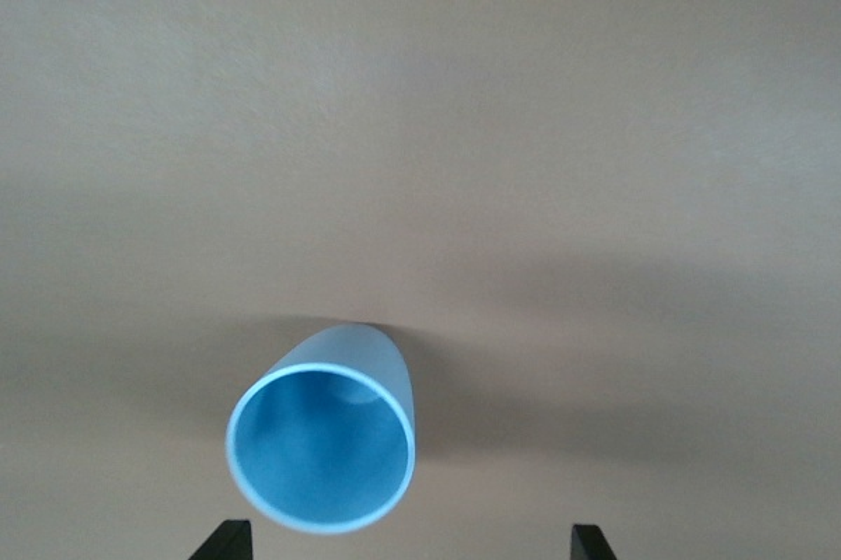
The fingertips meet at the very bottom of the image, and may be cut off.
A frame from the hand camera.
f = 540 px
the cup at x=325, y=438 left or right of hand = left
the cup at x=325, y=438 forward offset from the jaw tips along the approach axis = 13.2 cm
